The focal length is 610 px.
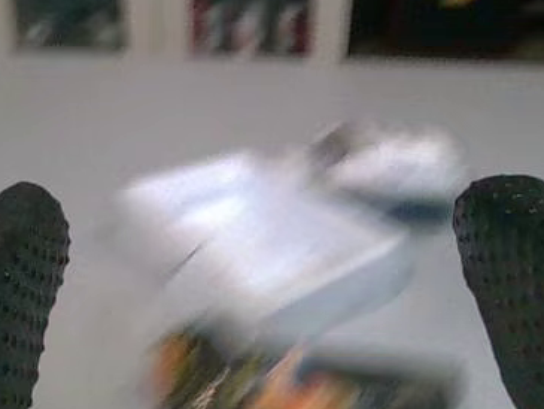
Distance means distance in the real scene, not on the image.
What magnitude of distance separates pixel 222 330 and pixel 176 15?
968 mm

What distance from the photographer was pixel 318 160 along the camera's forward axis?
16.88 inches

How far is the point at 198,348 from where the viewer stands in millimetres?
250

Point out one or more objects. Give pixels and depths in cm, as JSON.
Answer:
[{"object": "small white packet", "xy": [394, 167], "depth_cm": 38.2}, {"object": "white box", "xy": [261, 239], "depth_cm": 38.9}, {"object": "dark snack wrapper", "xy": [312, 399], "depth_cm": 23.0}]

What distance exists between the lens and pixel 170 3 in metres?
1.109

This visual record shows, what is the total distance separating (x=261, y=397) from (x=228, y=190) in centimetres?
20.7

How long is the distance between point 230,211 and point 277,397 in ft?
0.643

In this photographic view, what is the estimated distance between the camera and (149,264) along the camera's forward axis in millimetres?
358

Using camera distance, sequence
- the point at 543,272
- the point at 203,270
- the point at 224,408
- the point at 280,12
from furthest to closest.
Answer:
the point at 280,12
the point at 203,270
the point at 224,408
the point at 543,272

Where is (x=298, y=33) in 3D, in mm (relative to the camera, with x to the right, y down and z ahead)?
(52, -344, 1214)

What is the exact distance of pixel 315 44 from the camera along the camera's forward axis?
3.779ft

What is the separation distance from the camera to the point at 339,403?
0.231 metres

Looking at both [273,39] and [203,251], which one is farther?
[273,39]

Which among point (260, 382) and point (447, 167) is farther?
point (447, 167)

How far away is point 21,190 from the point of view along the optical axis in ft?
0.304

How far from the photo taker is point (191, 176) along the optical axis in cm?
40.5

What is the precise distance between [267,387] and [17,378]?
0.165m

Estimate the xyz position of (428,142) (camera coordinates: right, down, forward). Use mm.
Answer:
(100, -40, 399)
